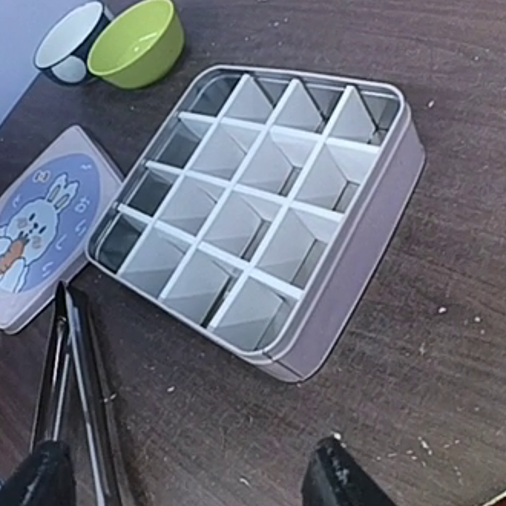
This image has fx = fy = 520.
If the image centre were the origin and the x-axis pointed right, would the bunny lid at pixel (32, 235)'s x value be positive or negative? Negative
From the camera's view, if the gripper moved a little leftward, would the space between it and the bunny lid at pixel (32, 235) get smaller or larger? Smaller
